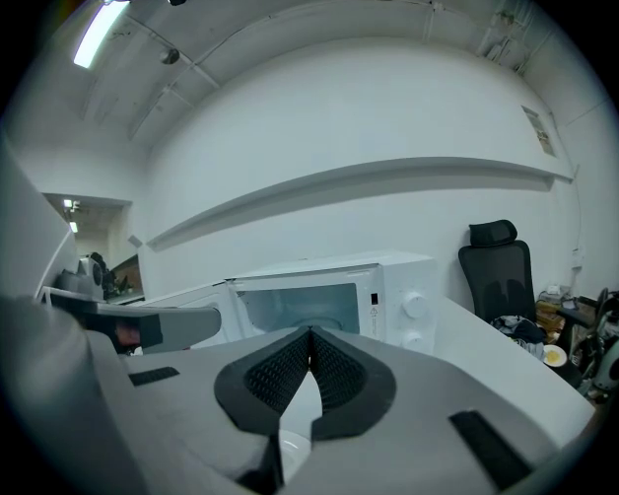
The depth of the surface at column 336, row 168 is 0.785 meters.
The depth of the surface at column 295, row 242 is 1.027 meters.
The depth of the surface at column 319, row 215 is 0.977 meters.
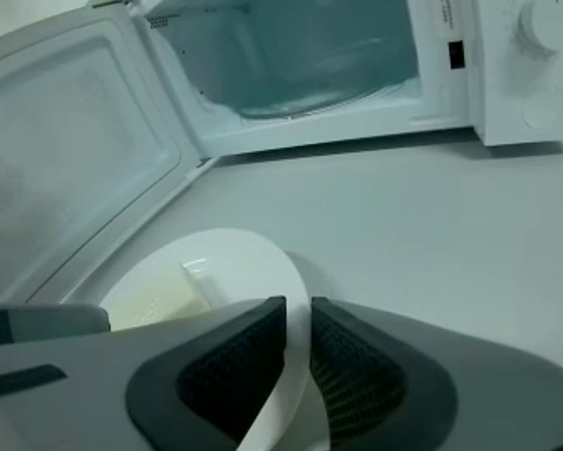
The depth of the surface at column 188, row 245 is 0.165 meters.
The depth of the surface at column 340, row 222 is 0.187 meters.
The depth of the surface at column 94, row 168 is 0.240 meters.
